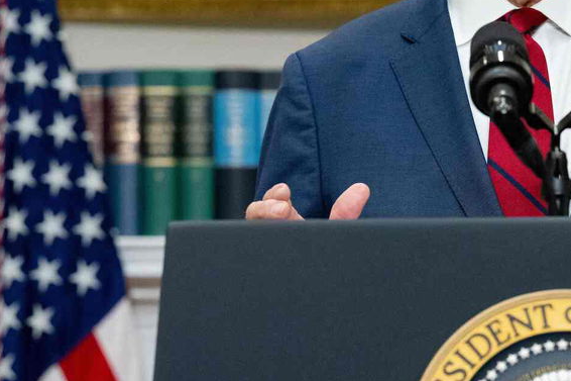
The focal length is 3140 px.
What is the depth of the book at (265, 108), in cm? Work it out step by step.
Opposite edges: (263, 71), (261, 148)
Real size across the line of sight ≈ 19.8 cm
Size in the image = sqrt((263 - 261)^2 + (148 - 71)^2) = 77 px
Depth = focal length * real size / size in the image = 3140 * 19.8 / 77 = 807.4 cm
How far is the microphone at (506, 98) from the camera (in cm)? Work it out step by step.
Opposite edges: (509, 23), (536, 176)
Real size across the line of sight ≈ 14.4 cm
Size in the image = sqrt((536 - 509)^2 + (176 - 23)^2) = 155 px
Depth = focal length * real size / size in the image = 3140 * 14.4 / 155 = 291.7 cm
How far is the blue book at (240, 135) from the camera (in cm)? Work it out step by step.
Opposite edges: (237, 70), (237, 218)
Real size across the line of sight ≈ 37.5 cm
Size in the image = 218 - 70 = 148 px
Depth = focal length * real size / size in the image = 3140 * 37.5 / 148 = 795.6 cm
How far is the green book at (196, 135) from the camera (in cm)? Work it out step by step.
Opposite edges: (196, 70), (195, 220)
Real size across the line of sight ≈ 37.7 cm
Size in the image = sqrt((196 - 195)^2 + (220 - 70)^2) = 150 px
Depth = focal length * real size / size in the image = 3140 * 37.7 / 150 = 789.2 cm
